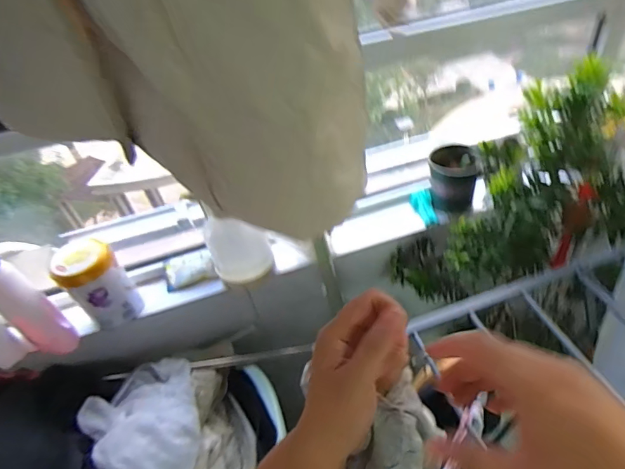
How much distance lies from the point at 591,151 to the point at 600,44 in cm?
46.6

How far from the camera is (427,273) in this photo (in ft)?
3.81

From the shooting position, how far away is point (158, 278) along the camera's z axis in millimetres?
1187

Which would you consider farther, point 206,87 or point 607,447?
point 206,87

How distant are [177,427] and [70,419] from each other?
0.772 ft

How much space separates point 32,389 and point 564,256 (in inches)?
47.47

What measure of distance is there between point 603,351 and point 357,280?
622 millimetres

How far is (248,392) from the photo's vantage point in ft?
3.73

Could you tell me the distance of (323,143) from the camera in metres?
0.33

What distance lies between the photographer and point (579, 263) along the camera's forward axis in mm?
807

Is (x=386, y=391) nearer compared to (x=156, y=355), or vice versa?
(x=386, y=391)

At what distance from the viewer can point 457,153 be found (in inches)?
46.78

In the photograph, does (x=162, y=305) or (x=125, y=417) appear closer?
(x=125, y=417)

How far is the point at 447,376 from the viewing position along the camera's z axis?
0.934ft

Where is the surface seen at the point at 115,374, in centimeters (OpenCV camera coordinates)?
(-49.3, 35.8, 115.5)

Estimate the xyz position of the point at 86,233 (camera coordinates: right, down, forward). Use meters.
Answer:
(-0.779, -0.001, 1.626)

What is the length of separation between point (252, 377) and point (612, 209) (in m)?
0.96

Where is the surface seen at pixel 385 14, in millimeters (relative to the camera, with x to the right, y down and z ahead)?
(67, -194, 387)

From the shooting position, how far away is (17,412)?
90.4cm

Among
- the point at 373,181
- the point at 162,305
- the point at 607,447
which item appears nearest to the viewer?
the point at 607,447

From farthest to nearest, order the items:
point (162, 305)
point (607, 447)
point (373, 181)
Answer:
point (373, 181)
point (162, 305)
point (607, 447)

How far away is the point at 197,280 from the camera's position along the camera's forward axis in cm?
117.3

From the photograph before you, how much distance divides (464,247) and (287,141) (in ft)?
2.29
